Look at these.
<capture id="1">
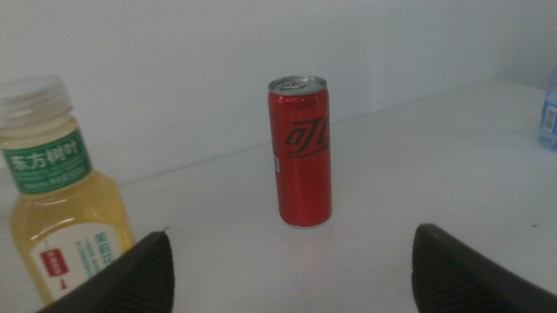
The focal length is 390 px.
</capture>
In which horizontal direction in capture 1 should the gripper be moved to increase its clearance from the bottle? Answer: right
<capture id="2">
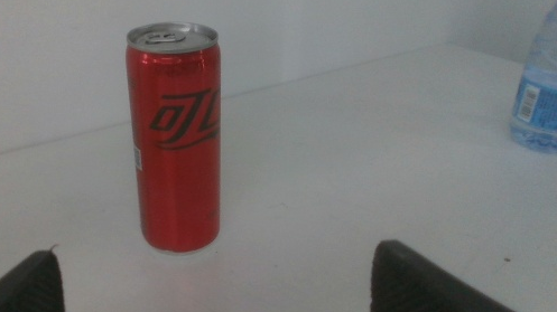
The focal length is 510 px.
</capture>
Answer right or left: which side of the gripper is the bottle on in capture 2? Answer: right
